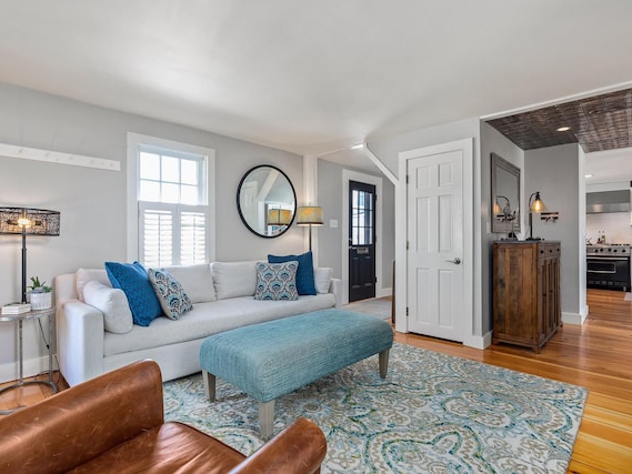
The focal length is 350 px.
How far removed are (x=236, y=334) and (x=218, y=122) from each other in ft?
7.86

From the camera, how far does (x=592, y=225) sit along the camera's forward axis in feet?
26.4

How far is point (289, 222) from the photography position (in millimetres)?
4899

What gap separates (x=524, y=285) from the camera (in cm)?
342

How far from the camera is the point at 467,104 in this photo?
3.21m

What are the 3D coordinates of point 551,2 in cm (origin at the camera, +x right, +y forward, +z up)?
(122, 183, 121)

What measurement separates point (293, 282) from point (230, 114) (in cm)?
179

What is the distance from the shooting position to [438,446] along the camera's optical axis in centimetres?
182

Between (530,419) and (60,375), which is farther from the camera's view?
(60,375)

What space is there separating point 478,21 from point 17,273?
3.72 meters

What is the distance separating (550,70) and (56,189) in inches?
158

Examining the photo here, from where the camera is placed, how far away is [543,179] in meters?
4.67

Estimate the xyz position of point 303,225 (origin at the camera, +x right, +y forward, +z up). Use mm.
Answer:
(-171, 4981, 157)

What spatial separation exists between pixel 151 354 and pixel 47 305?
86cm

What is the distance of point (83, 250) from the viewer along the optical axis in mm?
3142

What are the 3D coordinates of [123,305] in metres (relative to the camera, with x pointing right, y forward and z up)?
(-1.34, 2.47, -0.48)

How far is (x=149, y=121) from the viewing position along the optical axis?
3.55m

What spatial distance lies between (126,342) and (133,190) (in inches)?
62.8

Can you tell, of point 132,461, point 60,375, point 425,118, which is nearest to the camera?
point 132,461

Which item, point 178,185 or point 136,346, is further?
point 178,185

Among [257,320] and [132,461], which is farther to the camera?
[257,320]

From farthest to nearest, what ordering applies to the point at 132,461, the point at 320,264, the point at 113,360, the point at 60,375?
the point at 320,264, the point at 60,375, the point at 113,360, the point at 132,461

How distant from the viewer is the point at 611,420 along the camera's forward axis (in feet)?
6.88
